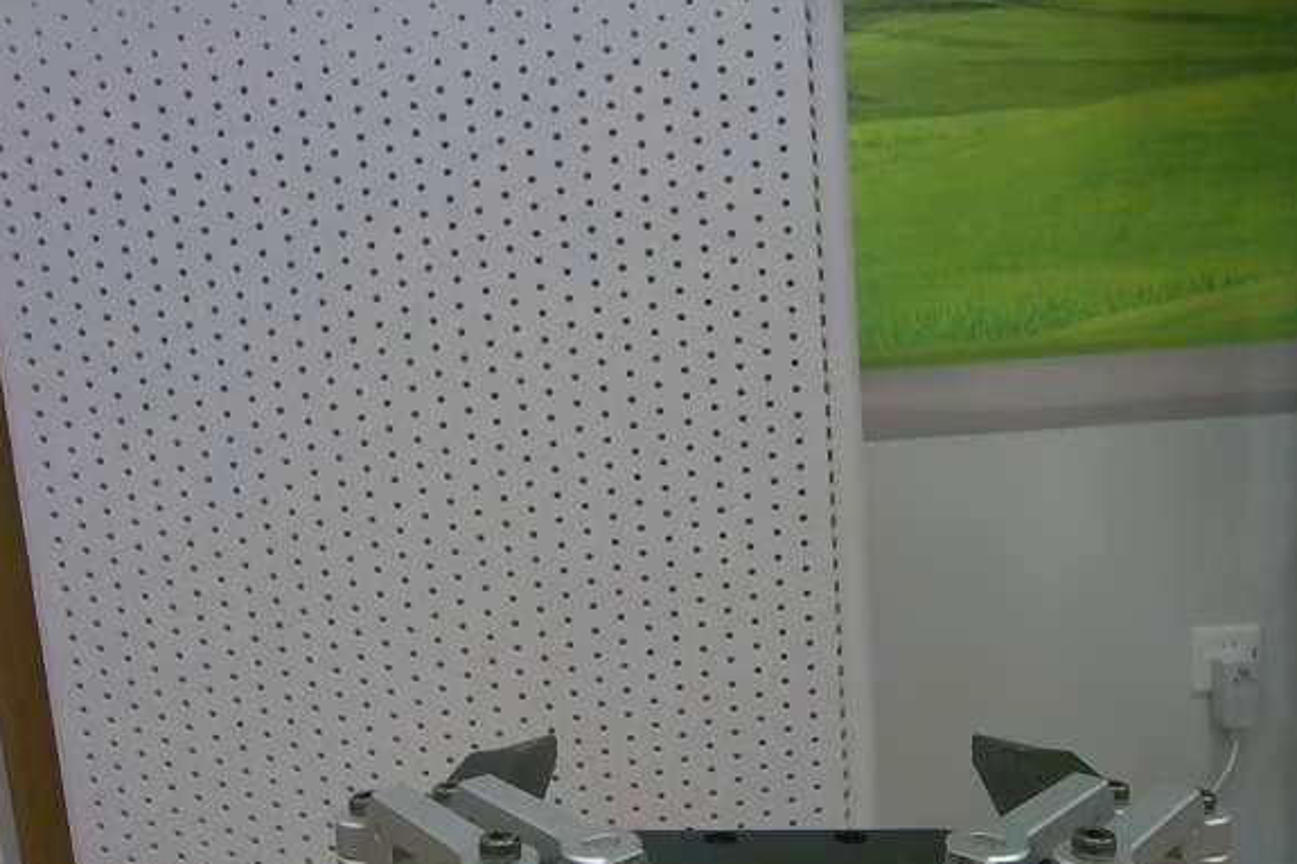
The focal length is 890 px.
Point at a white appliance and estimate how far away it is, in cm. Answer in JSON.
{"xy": [427, 447], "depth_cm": 55.9}
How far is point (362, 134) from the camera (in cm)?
53.4
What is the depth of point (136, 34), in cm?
52.6
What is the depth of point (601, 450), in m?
0.559
